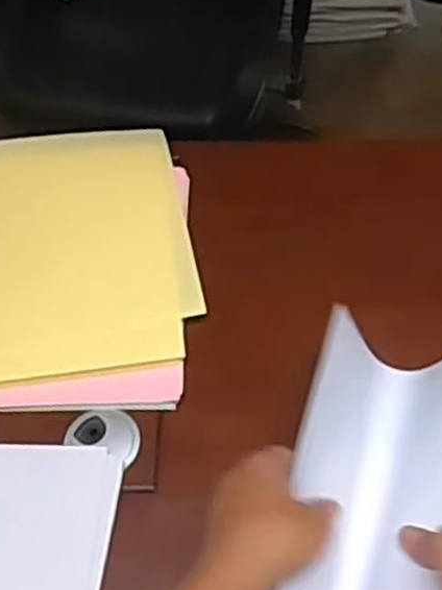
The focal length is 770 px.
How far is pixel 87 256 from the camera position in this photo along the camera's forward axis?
0.774 meters

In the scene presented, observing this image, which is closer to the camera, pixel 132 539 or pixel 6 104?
pixel 132 539

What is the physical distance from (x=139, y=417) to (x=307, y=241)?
221 mm

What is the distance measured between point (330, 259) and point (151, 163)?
248mm

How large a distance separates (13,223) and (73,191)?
73 mm

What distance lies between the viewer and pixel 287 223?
2.342 ft

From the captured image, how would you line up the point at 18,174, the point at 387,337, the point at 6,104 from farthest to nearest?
the point at 6,104 > the point at 18,174 > the point at 387,337

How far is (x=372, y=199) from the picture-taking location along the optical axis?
0.686 meters

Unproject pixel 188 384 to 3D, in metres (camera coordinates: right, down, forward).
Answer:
(-0.030, 0.082, 0.699)

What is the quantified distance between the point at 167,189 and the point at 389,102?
3.751 ft

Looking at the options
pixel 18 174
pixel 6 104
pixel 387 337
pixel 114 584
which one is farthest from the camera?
pixel 6 104

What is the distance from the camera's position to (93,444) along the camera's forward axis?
675mm

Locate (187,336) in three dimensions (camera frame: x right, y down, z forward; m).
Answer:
(-0.031, 0.039, 0.716)

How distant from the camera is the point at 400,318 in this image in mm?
671

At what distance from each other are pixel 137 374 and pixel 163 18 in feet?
3.333

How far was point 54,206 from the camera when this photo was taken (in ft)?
2.651

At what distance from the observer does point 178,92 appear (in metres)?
1.554

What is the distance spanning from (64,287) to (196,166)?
19.8 cm

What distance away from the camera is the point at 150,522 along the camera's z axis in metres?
0.640

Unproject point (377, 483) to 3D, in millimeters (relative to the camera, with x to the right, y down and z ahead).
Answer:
(123, 148, 592)

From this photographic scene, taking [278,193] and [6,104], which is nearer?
[278,193]

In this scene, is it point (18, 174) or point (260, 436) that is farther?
point (18, 174)

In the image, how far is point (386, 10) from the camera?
6.801ft
